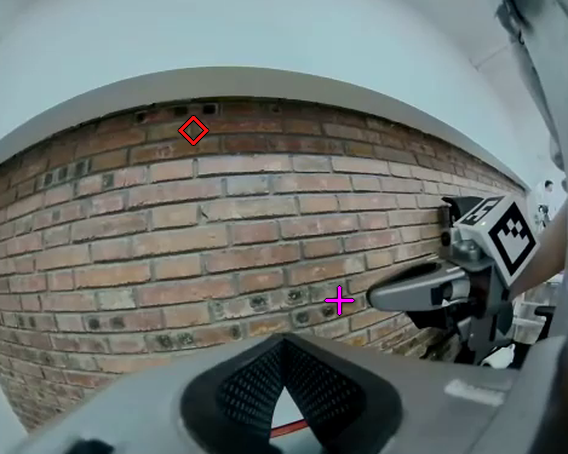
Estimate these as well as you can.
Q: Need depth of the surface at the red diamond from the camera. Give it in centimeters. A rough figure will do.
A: roughly 42 cm
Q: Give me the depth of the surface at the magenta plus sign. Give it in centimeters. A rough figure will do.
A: roughly 47 cm
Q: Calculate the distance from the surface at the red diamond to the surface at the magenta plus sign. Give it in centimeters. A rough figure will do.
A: roughly 60 cm
